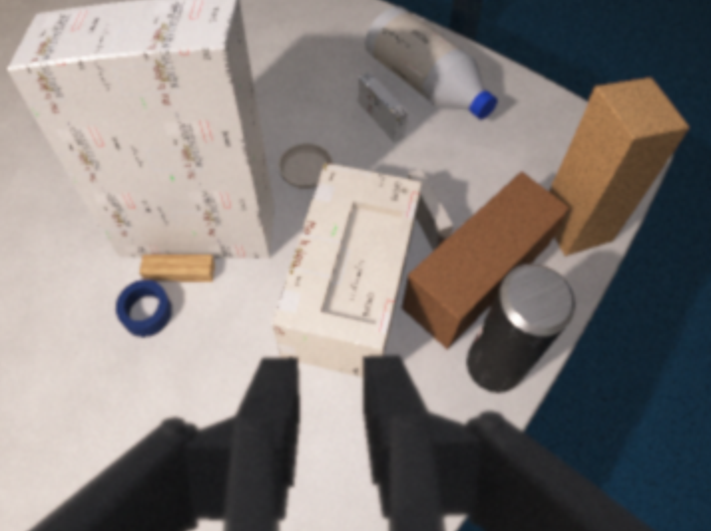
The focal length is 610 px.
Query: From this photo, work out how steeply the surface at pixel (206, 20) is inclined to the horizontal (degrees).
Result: About 0 degrees
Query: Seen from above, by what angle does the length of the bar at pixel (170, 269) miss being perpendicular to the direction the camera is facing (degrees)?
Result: About 1 degree
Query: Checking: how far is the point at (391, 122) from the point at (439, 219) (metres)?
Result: About 0.13 m
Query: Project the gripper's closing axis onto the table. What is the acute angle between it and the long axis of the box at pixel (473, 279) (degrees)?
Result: About 43 degrees
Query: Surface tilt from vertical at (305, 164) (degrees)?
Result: About 89 degrees
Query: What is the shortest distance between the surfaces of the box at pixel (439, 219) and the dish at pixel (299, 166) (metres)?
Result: About 0.07 m
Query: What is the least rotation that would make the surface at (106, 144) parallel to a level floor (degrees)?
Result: About 90 degrees
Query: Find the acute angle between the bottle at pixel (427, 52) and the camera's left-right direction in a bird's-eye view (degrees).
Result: About 51 degrees
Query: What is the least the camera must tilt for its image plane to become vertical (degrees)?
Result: About 61 degrees
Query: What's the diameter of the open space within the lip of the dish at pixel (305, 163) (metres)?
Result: About 0.05 m
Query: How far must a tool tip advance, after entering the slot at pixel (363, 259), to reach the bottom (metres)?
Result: About 0.01 m
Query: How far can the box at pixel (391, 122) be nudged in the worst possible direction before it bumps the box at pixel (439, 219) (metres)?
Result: About 0.07 m
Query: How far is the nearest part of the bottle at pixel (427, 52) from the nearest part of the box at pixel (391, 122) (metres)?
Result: About 0.03 m
